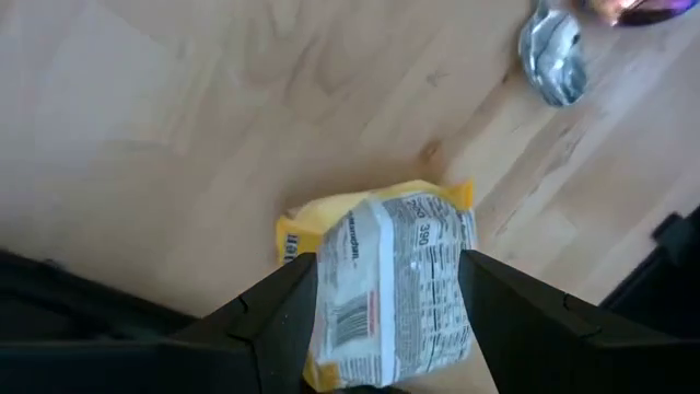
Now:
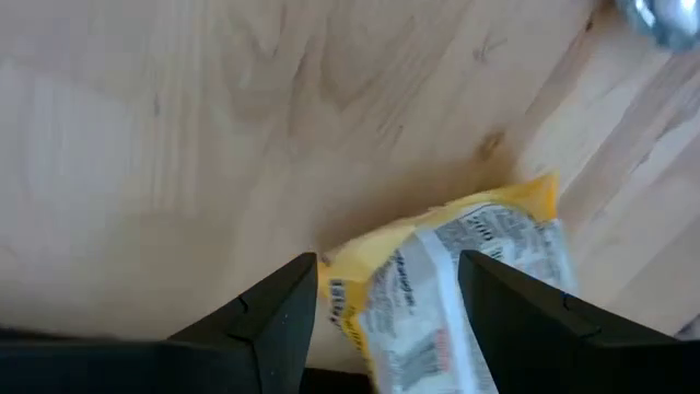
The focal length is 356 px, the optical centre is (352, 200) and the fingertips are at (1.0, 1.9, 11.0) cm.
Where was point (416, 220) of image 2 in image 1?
[368, 192]
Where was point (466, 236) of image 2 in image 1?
[405, 211]
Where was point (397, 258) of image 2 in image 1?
[350, 218]
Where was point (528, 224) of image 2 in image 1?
[451, 211]
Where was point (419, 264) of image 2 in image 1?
[367, 225]
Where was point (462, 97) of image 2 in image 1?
[415, 108]
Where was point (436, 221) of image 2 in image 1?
[384, 196]
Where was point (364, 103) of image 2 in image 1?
[344, 93]
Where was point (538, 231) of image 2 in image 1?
[457, 216]
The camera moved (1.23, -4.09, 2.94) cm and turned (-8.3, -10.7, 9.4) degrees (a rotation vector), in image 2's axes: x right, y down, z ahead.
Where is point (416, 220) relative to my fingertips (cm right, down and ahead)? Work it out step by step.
In image 1: (368, 192)
Lens distortion: small
With the camera's turn undone = (368, 192) rotated by (8.3, 10.7, -9.4) degrees = (431, 131)
Shift in y = 131 - 220 = -89 px
Pixels from centre = 131 - 200 = -69 px
Depth = (focal length * move down - pixels from centre * move ahead) / shift = (356 * (-4.09) - (-69) * 2.94) / (-89) = (-1456.04 - (-202.86)) / (-89) = -1253.18 / (-89) = 14.1 cm
Right of the camera = (x - centre x) * depth / focal length = (416 - 352) * 14.1 / 356 = 2.5 cm
Down from the camera = (y - centre y) * depth / focal length = (220 - 200) * 14.1 / 356 = 0.8 cm
Offset = (right, down, depth) - fingertips = (2.5, 0.8, 14.1) - (1.0, 1.9, 11.0) = (1.5, -1.1, 3.1) cm
Between the fingers? no
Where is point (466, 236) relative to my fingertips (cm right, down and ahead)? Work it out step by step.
In image 1: (405, 211)
Lens distortion: small
With the camera's turn undone = (405, 211) rotated by (8.3, 10.7, -9.4) degrees = (473, 144)
Shift in y = 144 - 236 = -92 px
Pixels from centre = 144 - 200 = -56 px
Depth = (focal length * move down - pixels from centre * move ahead) / shift = (356 * (-4.09) - (-56) * 2.94) / (-92) = (-1456.04 - (-164.64)) / (-92) = -1291.4 / (-92) = 14.0 cm
Right of the camera = (x - centre x) * depth / focal length = (466 - 352) * 14.0 / 356 = 4.5 cm
Down from the camera = (y - centre y) * depth / focal length = (236 - 200) * 14.0 / 356 = 1.4 cm
Offset = (right, down, depth) - fingertips = (4.5, 1.4, 14.0) - (1.0, 1.9, 11.0) = (3.5, -0.5, 3.0) cm
Between the fingers? no
